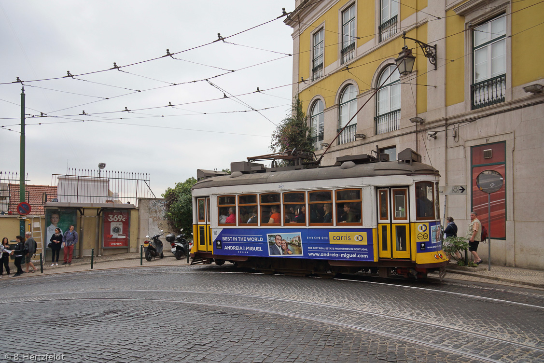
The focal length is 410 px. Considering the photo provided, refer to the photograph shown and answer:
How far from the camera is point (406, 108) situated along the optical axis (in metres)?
16.7

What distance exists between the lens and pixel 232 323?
6.49 meters

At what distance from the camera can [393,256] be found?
9820mm

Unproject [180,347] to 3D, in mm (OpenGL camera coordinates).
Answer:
(-1204, -2176, -5363)

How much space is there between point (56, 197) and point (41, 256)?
6.63 meters

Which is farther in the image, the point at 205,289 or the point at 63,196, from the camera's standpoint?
the point at 63,196

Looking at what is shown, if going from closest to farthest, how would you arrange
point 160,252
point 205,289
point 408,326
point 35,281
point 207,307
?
point 408,326, point 207,307, point 205,289, point 35,281, point 160,252

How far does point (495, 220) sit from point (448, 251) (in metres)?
2.42

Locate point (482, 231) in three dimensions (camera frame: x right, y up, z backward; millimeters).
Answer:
(6453, -1532, -12531)

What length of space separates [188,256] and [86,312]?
888 centimetres

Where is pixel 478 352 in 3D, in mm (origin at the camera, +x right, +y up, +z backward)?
(2585, -2141, -5113)

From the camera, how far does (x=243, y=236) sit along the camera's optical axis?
1226 centimetres

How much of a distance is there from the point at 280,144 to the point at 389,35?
8.60 meters

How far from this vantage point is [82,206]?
1956 centimetres

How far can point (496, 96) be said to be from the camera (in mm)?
13266

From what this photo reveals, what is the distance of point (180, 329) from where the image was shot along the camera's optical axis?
6.25m

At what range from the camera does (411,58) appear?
14.6 metres

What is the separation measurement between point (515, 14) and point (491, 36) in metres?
1.04

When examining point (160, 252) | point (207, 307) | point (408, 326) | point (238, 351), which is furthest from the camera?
point (160, 252)

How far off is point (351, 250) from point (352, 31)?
46.1 ft

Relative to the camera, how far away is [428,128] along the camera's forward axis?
15.5 metres

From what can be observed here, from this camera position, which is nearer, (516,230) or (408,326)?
(408,326)

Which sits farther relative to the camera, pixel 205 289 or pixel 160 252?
pixel 160 252
